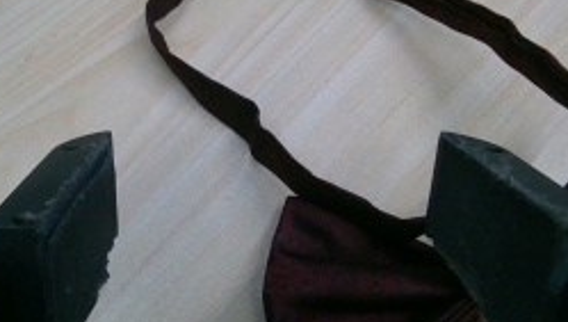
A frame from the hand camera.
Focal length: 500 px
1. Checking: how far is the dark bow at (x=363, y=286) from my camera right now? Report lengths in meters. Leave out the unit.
0.134
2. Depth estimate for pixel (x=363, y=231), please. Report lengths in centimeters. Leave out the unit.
14.4
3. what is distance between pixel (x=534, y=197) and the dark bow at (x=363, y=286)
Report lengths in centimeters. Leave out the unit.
6.5
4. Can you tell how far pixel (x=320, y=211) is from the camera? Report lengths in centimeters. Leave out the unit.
14.8
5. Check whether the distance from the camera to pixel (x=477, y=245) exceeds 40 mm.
yes
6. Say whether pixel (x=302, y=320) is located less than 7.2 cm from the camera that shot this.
no
